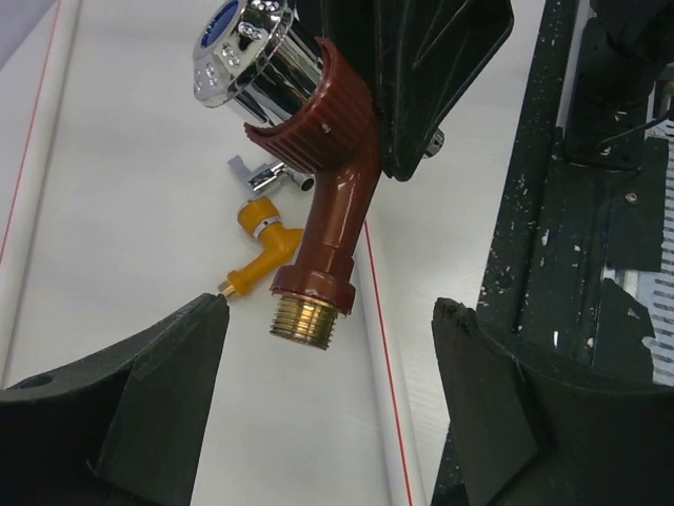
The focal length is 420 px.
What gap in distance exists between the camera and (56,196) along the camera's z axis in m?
0.479

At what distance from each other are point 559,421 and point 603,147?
0.430 meters

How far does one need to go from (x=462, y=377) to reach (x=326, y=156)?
7.6cm

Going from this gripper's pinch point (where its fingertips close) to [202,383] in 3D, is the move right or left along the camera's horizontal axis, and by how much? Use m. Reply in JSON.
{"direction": "left", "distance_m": 0.037}

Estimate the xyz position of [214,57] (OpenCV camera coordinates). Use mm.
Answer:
(-33, -53, 109)

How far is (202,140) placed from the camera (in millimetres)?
485

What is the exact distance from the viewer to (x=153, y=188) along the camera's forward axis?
467 millimetres

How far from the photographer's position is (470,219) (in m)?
0.405

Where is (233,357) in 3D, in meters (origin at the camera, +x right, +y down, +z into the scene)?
(-0.096, 0.094, 0.379)

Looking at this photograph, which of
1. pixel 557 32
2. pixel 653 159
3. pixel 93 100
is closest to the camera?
pixel 653 159

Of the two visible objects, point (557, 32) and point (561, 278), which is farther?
point (557, 32)

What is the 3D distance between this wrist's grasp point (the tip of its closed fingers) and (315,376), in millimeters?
232

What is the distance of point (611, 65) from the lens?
0.391m

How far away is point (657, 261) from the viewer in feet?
1.187

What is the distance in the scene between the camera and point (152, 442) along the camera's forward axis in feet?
0.292

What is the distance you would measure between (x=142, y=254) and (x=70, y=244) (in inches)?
3.58

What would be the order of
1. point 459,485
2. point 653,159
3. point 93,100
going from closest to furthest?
point 459,485, point 653,159, point 93,100

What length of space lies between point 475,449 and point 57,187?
1.784 ft

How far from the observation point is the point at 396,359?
345 millimetres

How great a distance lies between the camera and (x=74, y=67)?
0.564 meters

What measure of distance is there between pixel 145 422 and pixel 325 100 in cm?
9.2

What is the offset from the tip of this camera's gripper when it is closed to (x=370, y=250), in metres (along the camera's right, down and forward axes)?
(0.033, -0.023, 0.232)

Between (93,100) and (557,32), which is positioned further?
(93,100)

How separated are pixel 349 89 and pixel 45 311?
1.443ft

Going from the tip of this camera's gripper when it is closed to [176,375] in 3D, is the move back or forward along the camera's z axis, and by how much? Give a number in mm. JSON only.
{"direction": "back", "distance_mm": 47}

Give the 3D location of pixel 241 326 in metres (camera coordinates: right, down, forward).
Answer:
(-0.091, 0.067, 0.390)

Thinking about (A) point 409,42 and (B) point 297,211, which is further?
(B) point 297,211
